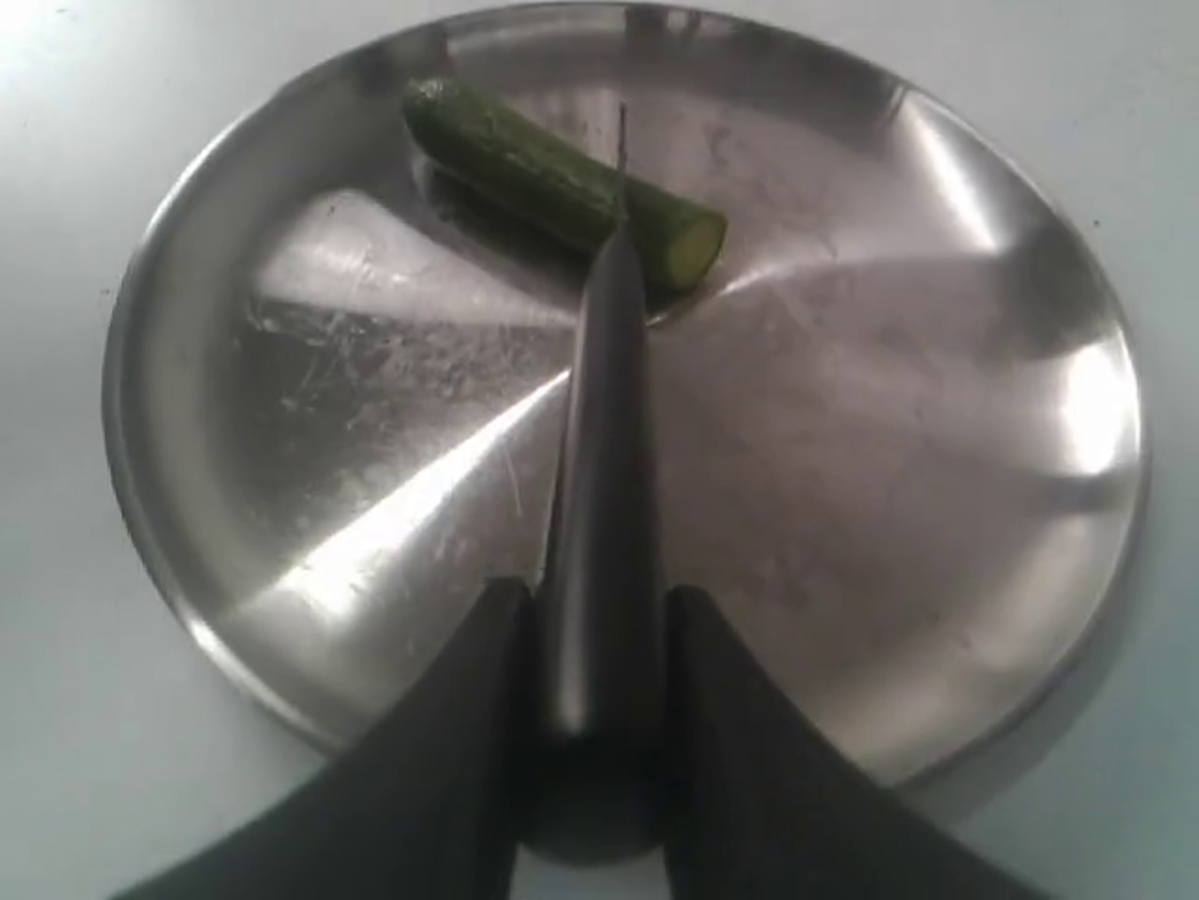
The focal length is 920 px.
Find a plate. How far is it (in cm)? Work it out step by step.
Location: (896, 394)
Edges: (108, 353), (1140, 416)
Size in the image = √((1140 − 108)² + (416 − 353)²) = 1034 px
True size ≈ 26.7 cm
Depth = focal length × true size / size in the image = 920 × 26.7 / 1034 = 23.8 cm
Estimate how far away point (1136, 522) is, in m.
0.23
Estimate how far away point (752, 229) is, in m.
0.28
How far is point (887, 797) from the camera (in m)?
0.07
